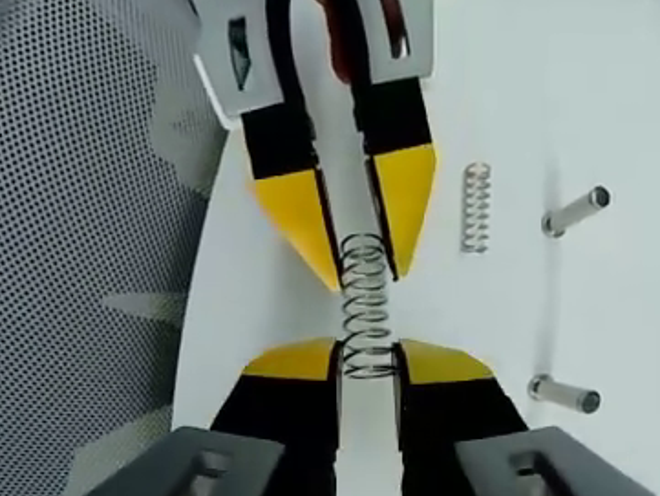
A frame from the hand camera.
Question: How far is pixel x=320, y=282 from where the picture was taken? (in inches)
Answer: The camera is 8.7 inches from pixel x=320, y=282.

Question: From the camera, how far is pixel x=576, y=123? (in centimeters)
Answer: Estimated at 23.2 centimeters.

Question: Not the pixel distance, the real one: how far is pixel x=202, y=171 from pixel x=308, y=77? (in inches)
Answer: Close to 4.0 inches.

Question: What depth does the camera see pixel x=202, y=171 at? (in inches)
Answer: I'd estimate 10.4 inches.

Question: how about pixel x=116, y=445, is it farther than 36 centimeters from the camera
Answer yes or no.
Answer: No.

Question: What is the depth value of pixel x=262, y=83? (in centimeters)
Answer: I'd say 11.3 centimeters.

